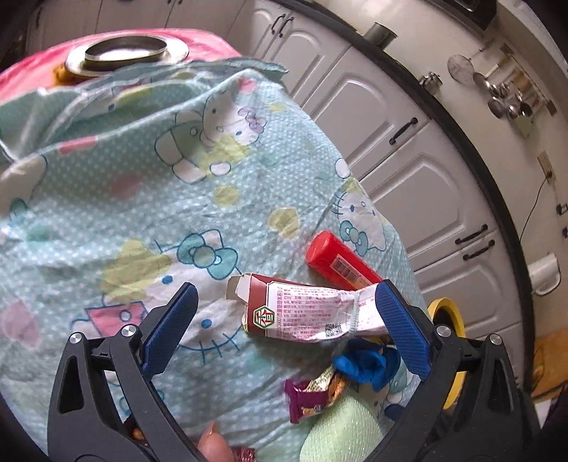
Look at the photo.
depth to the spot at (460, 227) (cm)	53
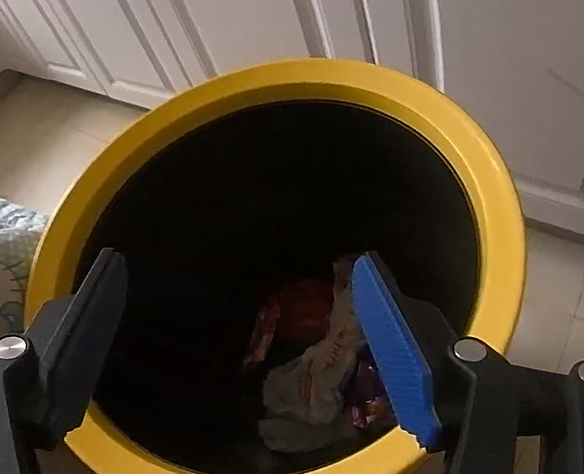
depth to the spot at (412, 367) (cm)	8
